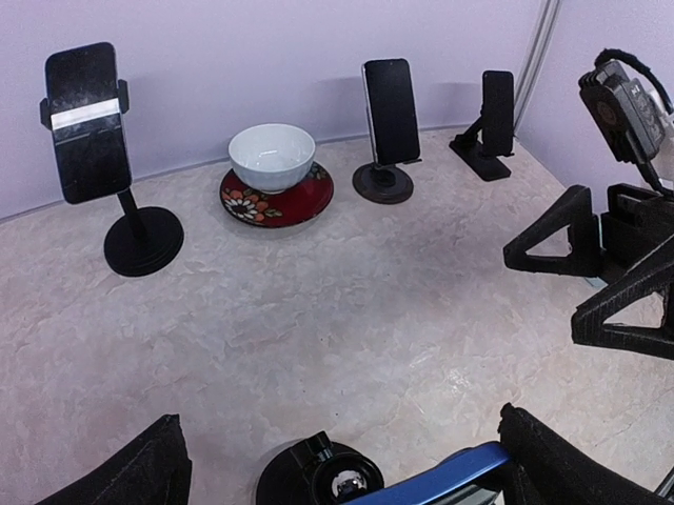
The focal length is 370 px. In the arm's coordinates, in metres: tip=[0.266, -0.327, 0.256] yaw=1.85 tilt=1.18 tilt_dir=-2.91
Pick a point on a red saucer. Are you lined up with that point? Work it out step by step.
Red saucer: pixel (296, 205)
Where the gripper would land if it went straight down: (310, 495)
Offset right in the image ~ -0.029 m
Offset up in the image ~ 0.358 m
Image right, in the arm's axes = (cos(yaw), sin(yaw)) = (cos(1.85), sin(1.85)) = (-0.276, 0.961)
Image up, in the arm's axes = (-sin(yaw), cos(yaw)) = (-0.961, -0.276)
Move = offset right * image right + offset up * image up = -0.029 * (-0.276, 0.961) + 0.358 * (-0.961, -0.276) = (-0.336, -0.127) m
New position = tip + move = (0.266, -0.327) + (-0.336, -0.127) = (-0.070, -0.454) m
Length of the move = sqrt((-0.336)**2 + (-0.127)**2) = 0.359 m
Lined up (within 0.02 m)? 0.359 >= 0.02, so no
